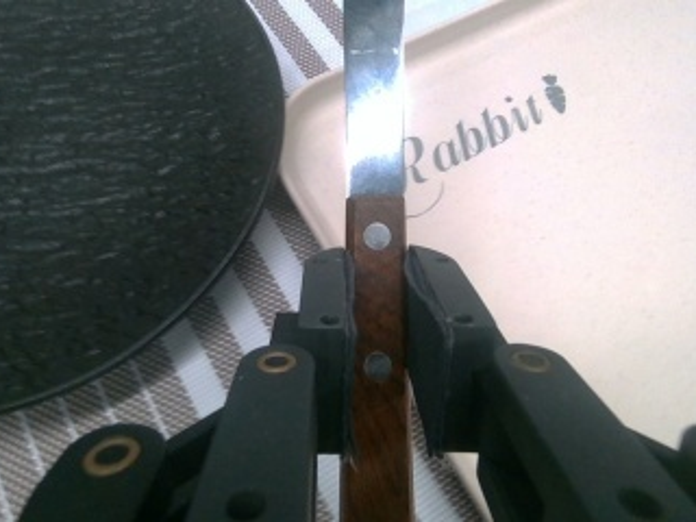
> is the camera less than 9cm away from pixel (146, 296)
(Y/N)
N
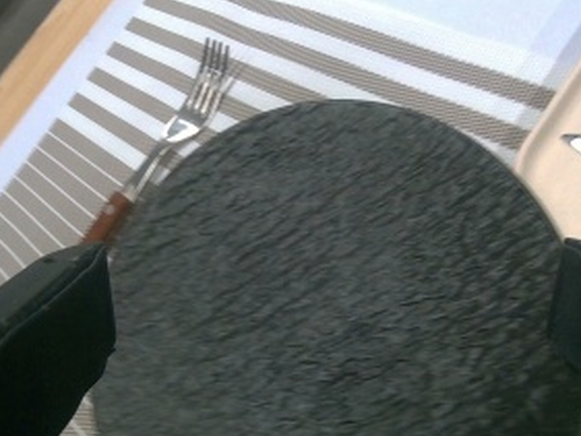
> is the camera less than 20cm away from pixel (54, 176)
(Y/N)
N
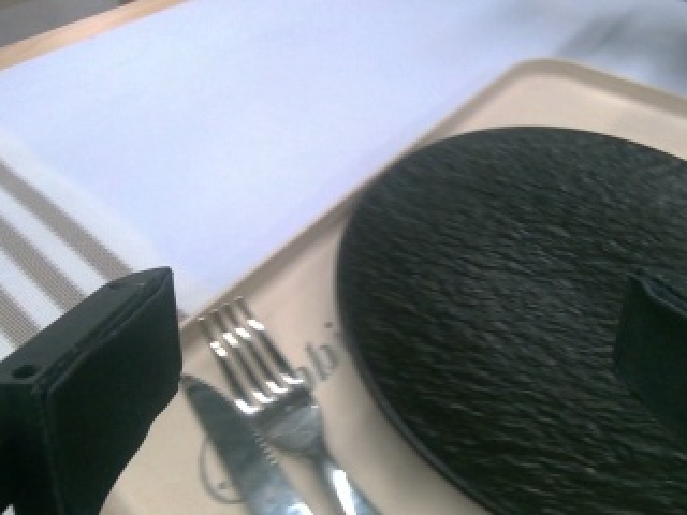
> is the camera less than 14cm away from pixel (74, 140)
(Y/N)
N
